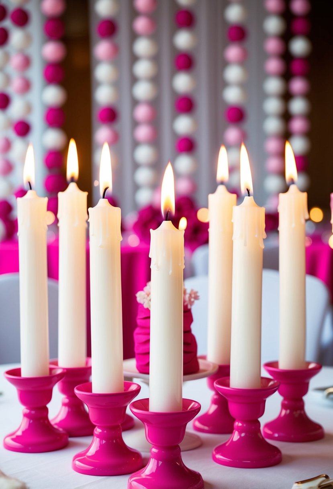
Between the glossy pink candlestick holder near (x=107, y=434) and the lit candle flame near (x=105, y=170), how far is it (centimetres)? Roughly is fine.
24

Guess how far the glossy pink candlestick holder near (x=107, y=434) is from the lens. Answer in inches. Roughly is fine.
34

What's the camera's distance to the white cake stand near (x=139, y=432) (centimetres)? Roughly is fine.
97

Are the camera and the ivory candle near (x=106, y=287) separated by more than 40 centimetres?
yep

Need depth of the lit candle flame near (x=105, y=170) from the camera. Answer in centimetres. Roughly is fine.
90

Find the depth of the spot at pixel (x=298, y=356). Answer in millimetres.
972

